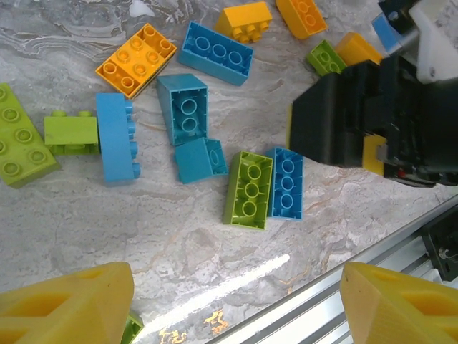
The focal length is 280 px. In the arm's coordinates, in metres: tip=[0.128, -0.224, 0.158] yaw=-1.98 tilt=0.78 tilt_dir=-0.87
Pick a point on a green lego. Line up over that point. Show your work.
Green lego: pixel (247, 200)
Going straight down, the gripper lands at: (163, 255)
Gap right in the image ≈ 0.063 m
Gap up in the image ≈ 0.045 m
Image right, in the arm's axes = (cos(yaw), sin(yaw)) = (cos(-1.98), sin(-1.98)) = (-0.398, -0.917)
Image up, in the arm's axes = (-sin(yaw), cos(yaw)) = (0.917, -0.398)
Move = gap right · image right + gap up · image up = 0.063 · (-0.398, -0.917) + 0.045 · (0.917, -0.398) = (0.016, -0.076) m
Goal = tip + move = (0.128, -0.224) + (0.016, -0.076) = (0.144, -0.300) m
Length of the move = √(0.016² + (-0.076)²) = 0.078 m
Lined up before the move (within 0.02 m)? 0.078 ≥ 0.02, so no
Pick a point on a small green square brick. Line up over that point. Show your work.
Small green square brick: pixel (323, 57)
Going straight down, the gripper lands at: (163, 255)
Gap right in the image ≈ 0.165 m
Gap up in the image ≈ 0.214 m
Image right, in the arm's axes = (cos(yaw), sin(yaw)) = (cos(-1.98), sin(-1.98)) = (-0.398, -0.917)
Image up, in the arm's axes = (-sin(yaw), cos(yaw)) = (0.917, -0.398)
Move = gap right · image right + gap up · image up = 0.165 · (-0.398, -0.917) + 0.214 · (0.917, -0.398) = (0.131, -0.236) m
Goal = tip + move = (0.128, -0.224) + (0.131, -0.236) = (0.259, -0.460) m
Length of the move = √(0.131² + (-0.236)²) = 0.270 m
Lined up before the move (within 0.02 m)? 0.270 ≥ 0.02, so no
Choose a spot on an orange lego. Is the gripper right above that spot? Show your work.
Orange lego: pixel (129, 69)
Going straight down, the gripper lands at: (163, 255)
Gap right in the image ≈ -0.039 m
Gap up in the image ≈ 0.142 m
Image right, in the arm's axes = (cos(yaw), sin(yaw)) = (cos(-1.98), sin(-1.98)) = (-0.398, -0.917)
Image up, in the arm's axes = (-sin(yaw), cos(yaw)) = (0.917, -0.398)
Move = gap right · image right + gap up · image up = -0.039 · (-0.398, -0.917) + 0.142 · (0.917, -0.398) = (0.146, -0.021) m
Goal = tip + move = (0.128, -0.224) + (0.146, -0.021) = (0.274, -0.245) m
Length of the move = √(0.146² + (-0.021)²) = 0.148 m
Lined up (within 0.02 m)? 0.148 ≥ 0.02, so no
